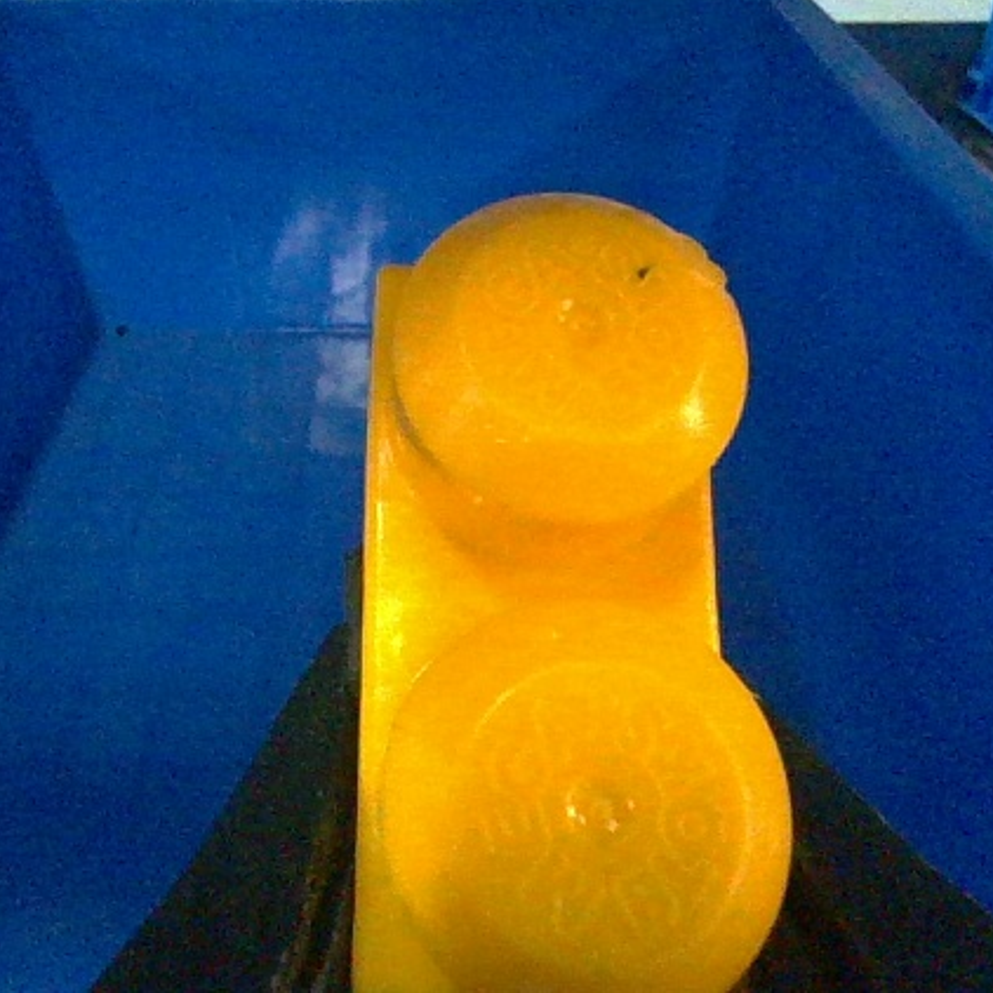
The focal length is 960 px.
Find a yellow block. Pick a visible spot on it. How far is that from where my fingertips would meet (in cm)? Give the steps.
Where the fingertips would meet: pixel (505, 664), depth ~ 10.0 cm
Yellow block: pixel (572, 829), depth ~ 6.0 cm
Ahead = object depth - fingertip depth = 6.0 - 10.0 = -4.0 cm
Right of the fingertips ~ 0.1 cm
Down from the fingertips ~ 0.1 cm
Total distance = sqrt(ahead**2 + right**2 + down**2) = sqrt((-4.0)**2 + 0.1**2 + 0.1**2) = 4.0 cm
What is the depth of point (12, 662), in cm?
34.7
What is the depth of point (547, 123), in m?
0.414
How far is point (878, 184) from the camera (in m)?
0.273
